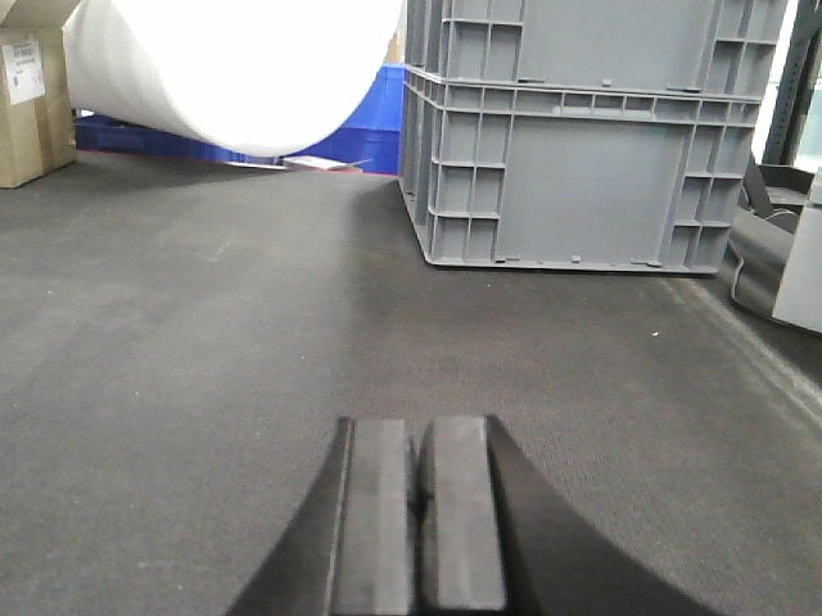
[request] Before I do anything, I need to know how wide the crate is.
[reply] 22.6 cm
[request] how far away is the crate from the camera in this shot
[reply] 80.4 cm
